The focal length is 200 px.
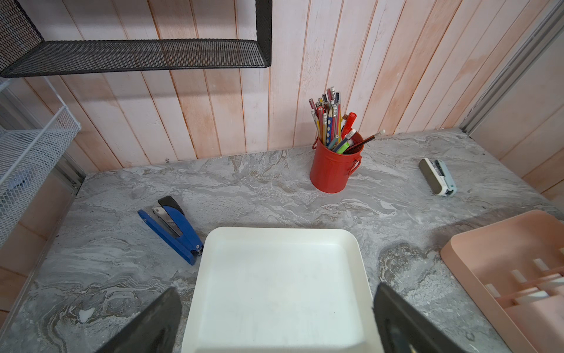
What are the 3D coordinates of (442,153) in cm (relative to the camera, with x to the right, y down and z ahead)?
(47.1, -7.1, 56.2)

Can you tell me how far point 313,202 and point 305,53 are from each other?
0.995 feet

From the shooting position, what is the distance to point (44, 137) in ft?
0.975

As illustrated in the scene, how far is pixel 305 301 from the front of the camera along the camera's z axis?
318 mm

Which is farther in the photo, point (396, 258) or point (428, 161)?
point (428, 161)

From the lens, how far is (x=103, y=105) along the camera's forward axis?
1.333 ft

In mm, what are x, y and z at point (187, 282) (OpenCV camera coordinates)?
(-151, 161, 333)

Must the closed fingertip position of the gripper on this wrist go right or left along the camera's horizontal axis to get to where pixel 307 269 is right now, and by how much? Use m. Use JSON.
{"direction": "right", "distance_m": 0.054}

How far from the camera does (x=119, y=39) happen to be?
1.120 feet

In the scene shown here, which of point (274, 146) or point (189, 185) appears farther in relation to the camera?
point (274, 146)

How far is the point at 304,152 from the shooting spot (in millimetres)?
544

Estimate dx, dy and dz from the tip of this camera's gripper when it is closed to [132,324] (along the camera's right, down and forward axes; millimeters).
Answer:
(-53, -1, -23)

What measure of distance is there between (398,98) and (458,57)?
15.6 centimetres

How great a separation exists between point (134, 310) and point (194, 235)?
131 millimetres

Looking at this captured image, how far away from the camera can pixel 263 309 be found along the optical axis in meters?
0.309

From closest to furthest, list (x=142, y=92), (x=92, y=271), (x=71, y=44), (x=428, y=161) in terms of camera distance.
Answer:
1. (x=71, y=44)
2. (x=92, y=271)
3. (x=142, y=92)
4. (x=428, y=161)

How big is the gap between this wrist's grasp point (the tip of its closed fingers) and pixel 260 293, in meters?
0.260

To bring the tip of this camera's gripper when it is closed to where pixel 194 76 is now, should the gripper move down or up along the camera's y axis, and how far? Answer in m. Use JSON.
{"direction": "up", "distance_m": 0.252}

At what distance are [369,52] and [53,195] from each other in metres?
0.749

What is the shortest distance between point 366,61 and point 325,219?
35.8 centimetres

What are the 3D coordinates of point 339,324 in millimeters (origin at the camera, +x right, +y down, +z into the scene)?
(95, 206, 301)

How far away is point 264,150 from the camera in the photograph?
1.876ft

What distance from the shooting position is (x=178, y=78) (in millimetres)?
405

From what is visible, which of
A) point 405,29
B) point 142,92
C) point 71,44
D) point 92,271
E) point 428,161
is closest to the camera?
point 71,44

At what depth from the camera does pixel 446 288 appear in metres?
0.343

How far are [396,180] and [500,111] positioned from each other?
423 millimetres

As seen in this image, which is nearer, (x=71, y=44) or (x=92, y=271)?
(x=71, y=44)
